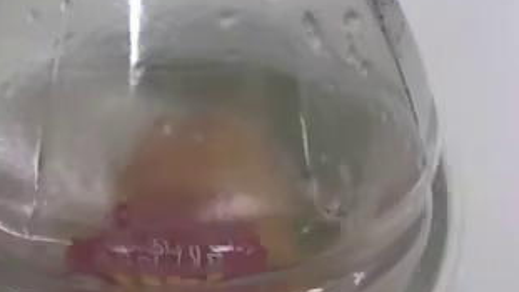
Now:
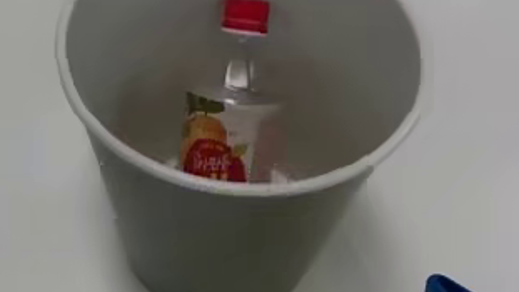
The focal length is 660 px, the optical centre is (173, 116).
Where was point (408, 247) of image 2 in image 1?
[447, 283]
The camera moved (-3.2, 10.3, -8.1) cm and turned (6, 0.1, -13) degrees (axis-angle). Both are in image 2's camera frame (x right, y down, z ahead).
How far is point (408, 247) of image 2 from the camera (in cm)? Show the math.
In image 1: (447, 283)
Lens distortion: small
Without the rotation = (447, 283) rotated by (-6, -0.1, 13) degrees = (402, 418)
Parallax in y = 418 − 247 = 171 px
Pixels from centre = 418 − 116 = 302 px
Depth = (focal length × move down − pixels from centre × move ahead) / parallax = (660 × 10.3 − 302 × (-8.1)) / 171 = (6798 − (-2446.2)) / 171 = 9244.2 / 171 = 54.1 cm
